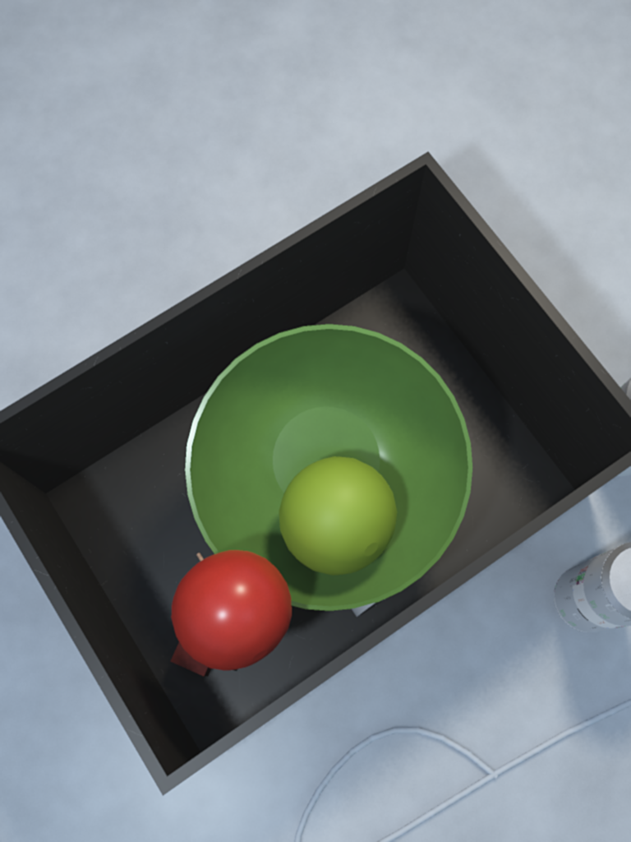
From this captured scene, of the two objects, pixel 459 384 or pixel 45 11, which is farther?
pixel 45 11

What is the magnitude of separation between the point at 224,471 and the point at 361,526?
0.114 meters

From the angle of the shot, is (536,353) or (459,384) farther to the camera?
(459,384)

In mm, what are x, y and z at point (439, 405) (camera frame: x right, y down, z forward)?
(86, -11, 620)

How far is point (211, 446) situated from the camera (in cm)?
62.7

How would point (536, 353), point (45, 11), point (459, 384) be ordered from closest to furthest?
point (536, 353) → point (459, 384) → point (45, 11)

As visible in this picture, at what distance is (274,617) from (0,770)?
29.5cm

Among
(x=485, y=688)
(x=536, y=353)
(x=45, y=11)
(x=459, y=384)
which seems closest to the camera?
(x=536, y=353)

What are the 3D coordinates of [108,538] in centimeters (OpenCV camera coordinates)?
(-16.9, 9.6, 73.0)

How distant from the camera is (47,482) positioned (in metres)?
0.721

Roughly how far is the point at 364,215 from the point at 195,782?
1.456 ft

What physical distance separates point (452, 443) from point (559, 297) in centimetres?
24.3

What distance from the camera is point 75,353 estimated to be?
779 millimetres

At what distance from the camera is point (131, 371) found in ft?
2.088

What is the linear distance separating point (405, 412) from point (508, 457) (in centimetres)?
14.5

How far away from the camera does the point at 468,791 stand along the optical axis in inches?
26.51

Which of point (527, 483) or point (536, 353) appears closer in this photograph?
point (536, 353)

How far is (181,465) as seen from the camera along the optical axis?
0.747 metres

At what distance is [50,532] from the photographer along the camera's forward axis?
65.1 centimetres

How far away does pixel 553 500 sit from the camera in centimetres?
73.8

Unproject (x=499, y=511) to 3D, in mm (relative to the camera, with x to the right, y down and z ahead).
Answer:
(151, 75, 735)

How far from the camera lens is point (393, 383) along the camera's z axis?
2.098 ft

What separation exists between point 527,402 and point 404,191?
198mm
